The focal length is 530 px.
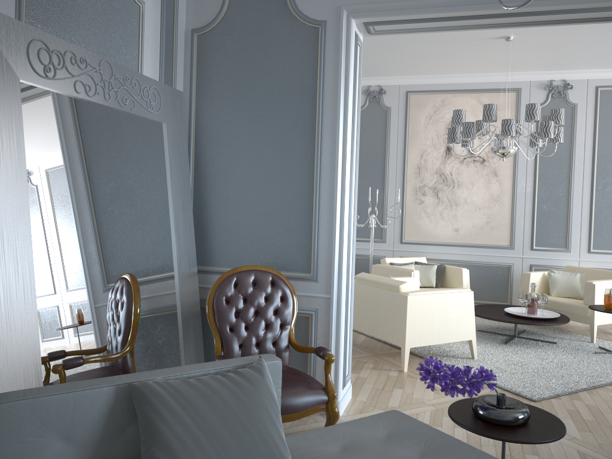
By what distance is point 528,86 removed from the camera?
601 centimetres

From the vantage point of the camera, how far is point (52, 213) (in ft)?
6.60

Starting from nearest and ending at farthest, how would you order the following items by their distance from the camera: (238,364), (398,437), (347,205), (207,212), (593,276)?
(238,364) < (398,437) < (347,205) < (207,212) < (593,276)

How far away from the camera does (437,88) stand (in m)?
6.28

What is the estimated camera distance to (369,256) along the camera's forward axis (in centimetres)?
653

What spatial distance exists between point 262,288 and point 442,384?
116 centimetres

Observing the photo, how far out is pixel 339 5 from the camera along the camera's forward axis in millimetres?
2894

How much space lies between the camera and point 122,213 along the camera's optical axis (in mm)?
2436

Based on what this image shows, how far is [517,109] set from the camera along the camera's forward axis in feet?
19.8

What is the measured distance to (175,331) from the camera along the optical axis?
9.17 feet

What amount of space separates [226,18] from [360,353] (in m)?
2.66

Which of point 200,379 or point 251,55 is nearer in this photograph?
point 200,379

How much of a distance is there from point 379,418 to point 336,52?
6.24ft

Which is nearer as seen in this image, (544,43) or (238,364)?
(238,364)

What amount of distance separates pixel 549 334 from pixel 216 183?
368 cm

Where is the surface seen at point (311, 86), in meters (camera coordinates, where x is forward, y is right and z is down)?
(2.95, 0.03, -0.74)

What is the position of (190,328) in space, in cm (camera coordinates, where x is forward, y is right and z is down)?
(293, -64, 60)

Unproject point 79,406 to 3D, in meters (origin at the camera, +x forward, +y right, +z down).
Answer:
(1.34, -0.57, 0.47)

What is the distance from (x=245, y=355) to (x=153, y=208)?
34.8 inches

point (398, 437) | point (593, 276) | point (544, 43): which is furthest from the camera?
point (593, 276)

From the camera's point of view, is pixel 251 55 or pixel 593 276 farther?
pixel 593 276

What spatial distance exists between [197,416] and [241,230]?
177cm

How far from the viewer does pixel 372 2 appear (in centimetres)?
284
